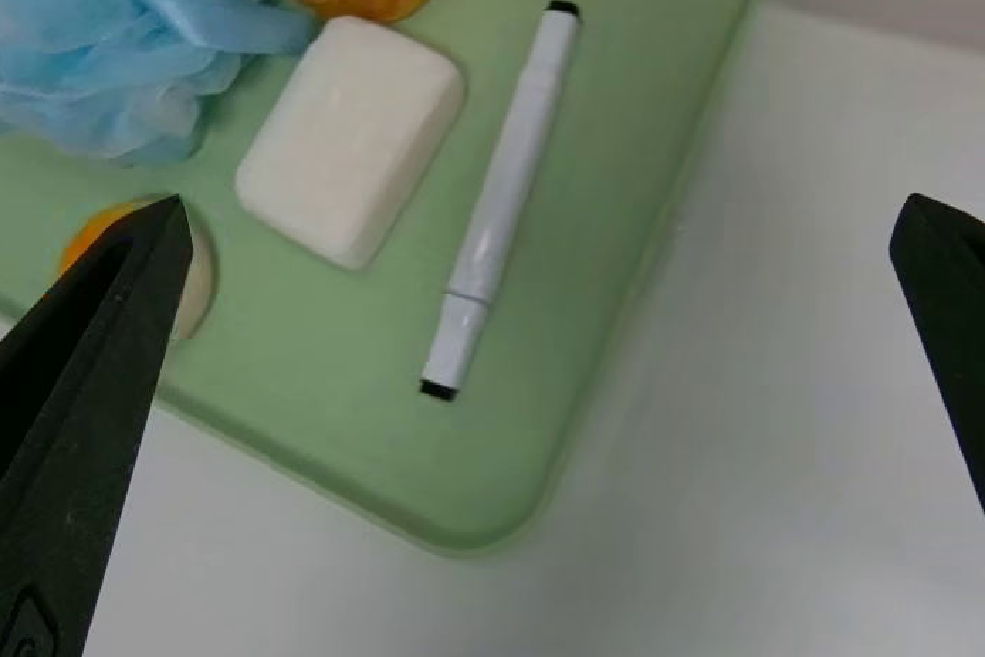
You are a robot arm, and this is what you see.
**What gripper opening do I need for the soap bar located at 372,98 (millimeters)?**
Measured across, the soap bar located at 372,98 comes to 61 mm.

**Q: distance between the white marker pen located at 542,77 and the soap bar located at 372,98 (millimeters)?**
The Euclidean distance from the white marker pen located at 542,77 to the soap bar located at 372,98 measures 63 mm.

